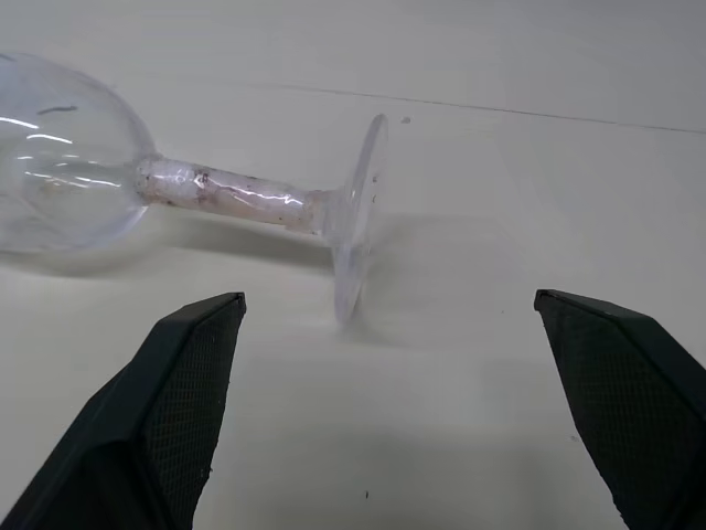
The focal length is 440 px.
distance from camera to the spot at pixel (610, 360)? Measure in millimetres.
75
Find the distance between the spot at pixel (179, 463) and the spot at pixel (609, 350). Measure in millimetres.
74
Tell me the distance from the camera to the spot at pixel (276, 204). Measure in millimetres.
145
